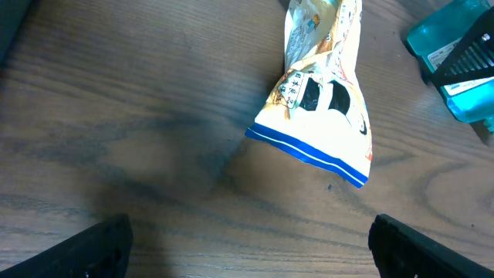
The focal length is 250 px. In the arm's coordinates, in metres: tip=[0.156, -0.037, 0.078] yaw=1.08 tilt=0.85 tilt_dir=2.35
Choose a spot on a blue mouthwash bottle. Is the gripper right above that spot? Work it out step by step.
Blue mouthwash bottle: pixel (434, 35)
Going straight down, the gripper lands at: (206, 228)
Gap right in the picture ≈ 0.246 m
Gap up in the picture ≈ 0.212 m
Picture right, in the arm's axes = (cos(yaw), sin(yaw)) = (cos(1.08), sin(1.08)) = (0.471, 0.882)
Picture up, in the arm's axes = (-sin(yaw), cos(yaw)) = (-0.882, 0.471)
Move = gap right × picture right + gap up × picture up = 0.246 × (0.471, 0.882) + 0.212 × (-0.882, 0.471) = (-0.071, 0.317) m
Target = tip + move = (0.156, -0.037) + (-0.071, 0.317) = (0.085, 0.280) m
Distance to move = √((-0.071)² + 0.317²) = 0.325 m
Lined up (within 0.02 m)? 0.325 ≥ 0.02, so no
